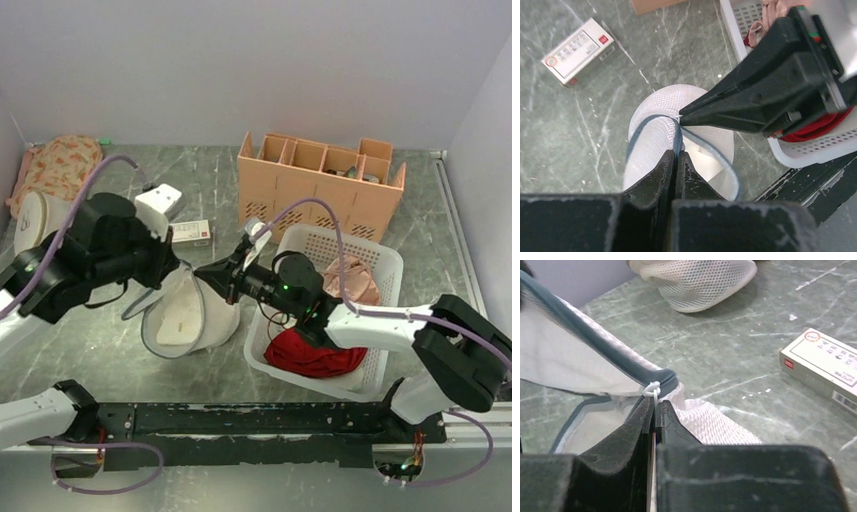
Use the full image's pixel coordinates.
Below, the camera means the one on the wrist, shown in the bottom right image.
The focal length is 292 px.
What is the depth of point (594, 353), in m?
0.134
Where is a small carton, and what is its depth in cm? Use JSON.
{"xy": [843, 372], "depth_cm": 30.8}
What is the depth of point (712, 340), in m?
0.442
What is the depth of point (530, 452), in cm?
40.4
